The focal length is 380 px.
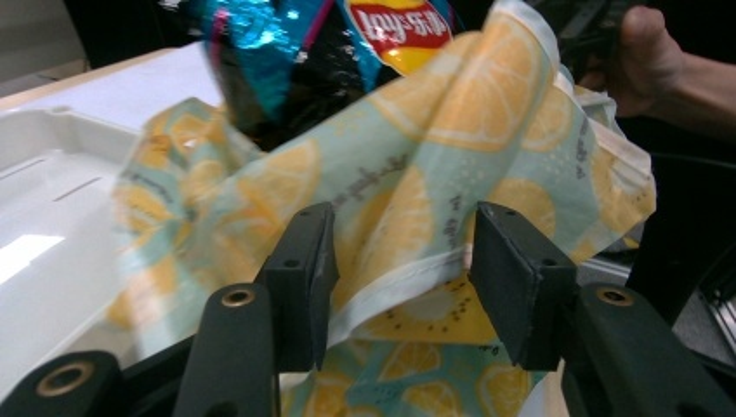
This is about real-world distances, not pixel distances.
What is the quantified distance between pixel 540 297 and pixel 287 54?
0.11 meters

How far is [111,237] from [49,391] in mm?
237

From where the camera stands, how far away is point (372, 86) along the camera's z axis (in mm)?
139

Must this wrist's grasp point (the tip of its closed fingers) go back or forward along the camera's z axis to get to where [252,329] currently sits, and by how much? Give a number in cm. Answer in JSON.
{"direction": "back", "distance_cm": 5.6}

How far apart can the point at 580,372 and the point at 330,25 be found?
130 mm

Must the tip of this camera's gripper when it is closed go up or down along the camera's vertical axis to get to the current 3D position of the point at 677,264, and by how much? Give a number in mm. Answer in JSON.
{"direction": "down", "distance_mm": 56}

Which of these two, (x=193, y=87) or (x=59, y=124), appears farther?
(x=193, y=87)

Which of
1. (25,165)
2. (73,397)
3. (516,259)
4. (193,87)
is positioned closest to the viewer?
(73,397)

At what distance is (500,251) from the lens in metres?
0.08

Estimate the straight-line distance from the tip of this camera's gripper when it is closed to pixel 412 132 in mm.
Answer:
37

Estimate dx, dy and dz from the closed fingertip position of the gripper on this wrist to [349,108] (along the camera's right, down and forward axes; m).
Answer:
(-0.016, -0.043, 0.020)

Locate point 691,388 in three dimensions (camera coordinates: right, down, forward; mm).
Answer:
(41, 23, 47)

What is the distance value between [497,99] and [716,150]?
1.149 feet

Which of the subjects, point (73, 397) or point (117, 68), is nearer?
point (73, 397)

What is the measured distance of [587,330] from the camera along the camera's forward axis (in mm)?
60

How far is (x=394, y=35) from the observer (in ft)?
0.50

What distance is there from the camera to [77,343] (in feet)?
0.51

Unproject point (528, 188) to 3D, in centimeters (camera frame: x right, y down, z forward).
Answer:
(5.1, -0.6, 11.9)

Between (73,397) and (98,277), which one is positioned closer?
(73,397)

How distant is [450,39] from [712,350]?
4.673 ft

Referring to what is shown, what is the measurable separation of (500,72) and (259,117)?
87 millimetres

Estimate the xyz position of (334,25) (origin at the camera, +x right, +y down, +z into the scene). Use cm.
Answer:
(-1.3, -6.7, 13.7)

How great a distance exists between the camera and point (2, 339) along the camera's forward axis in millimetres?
189

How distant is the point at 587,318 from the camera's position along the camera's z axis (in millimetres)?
62

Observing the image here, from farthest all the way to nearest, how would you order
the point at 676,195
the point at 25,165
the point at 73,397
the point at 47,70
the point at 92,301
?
the point at 47,70, the point at 676,195, the point at 25,165, the point at 92,301, the point at 73,397

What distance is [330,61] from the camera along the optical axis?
13.2 centimetres

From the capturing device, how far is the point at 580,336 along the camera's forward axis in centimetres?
6.3
